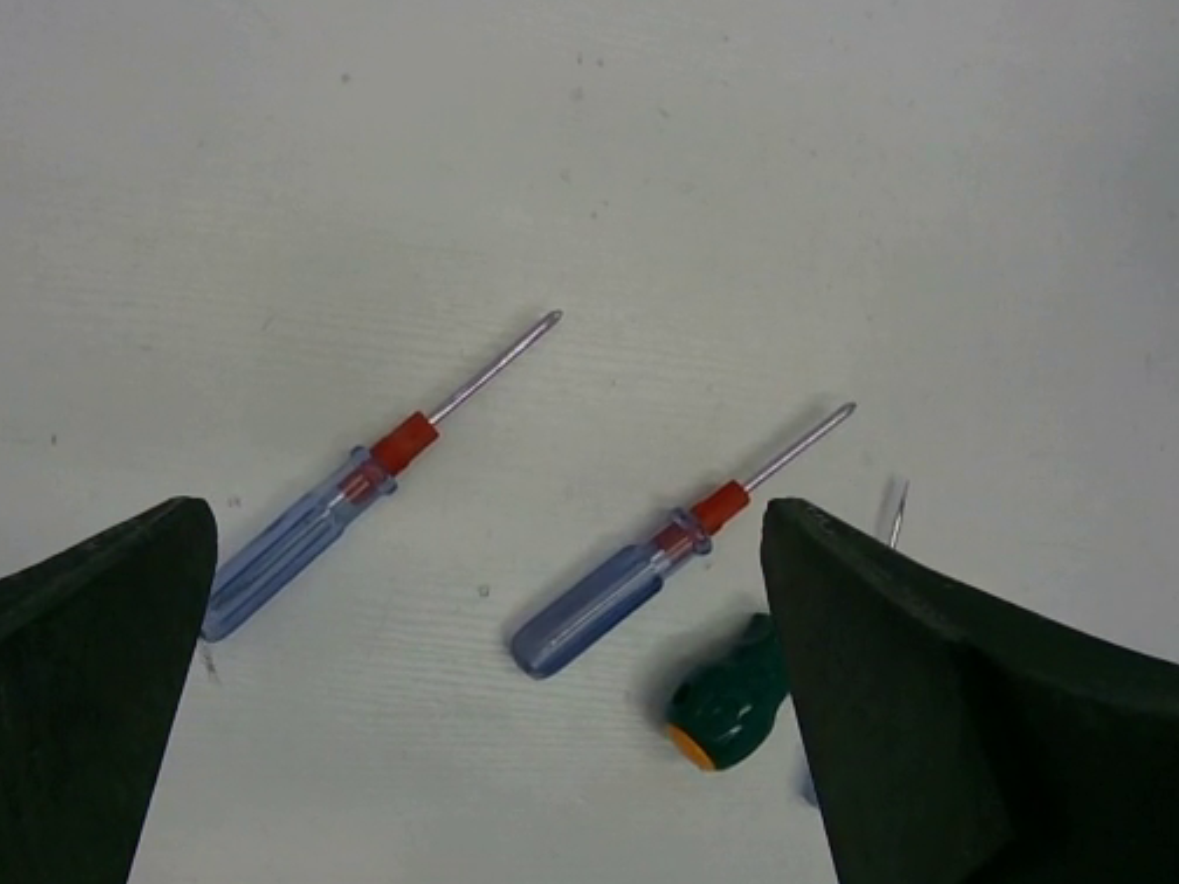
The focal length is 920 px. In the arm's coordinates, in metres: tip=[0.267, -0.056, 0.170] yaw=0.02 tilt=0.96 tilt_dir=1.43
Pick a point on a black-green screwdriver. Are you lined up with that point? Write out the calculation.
Black-green screwdriver: pixel (719, 714)
Where the gripper would land if lowered vertically: (400, 495)
Error right in the picture ≈ 0.106 m
Error up in the picture ≈ -0.076 m
Picture right, in the arm's axes = (cos(yaw), sin(yaw)) = (cos(0.02), sin(0.02)) = (1.000, 0.020)
Picture up, in the arm's axes = (-sin(yaw), cos(yaw)) = (-0.020, 1.000)
Move = error right * picture right + error up * picture up = 0.106 * (1.000, 0.020) + (-0.076) * (-0.020, 1.000) = (0.108, -0.074) m
New position = tip + move = (0.267, -0.056) + (0.108, -0.074) = (0.375, -0.130) m
Length of the move = sqrt(0.108^2 + (-0.074)^2) = 0.131 m
Lined up (within 0.02 m)? 0.131 >= 0.02, so no
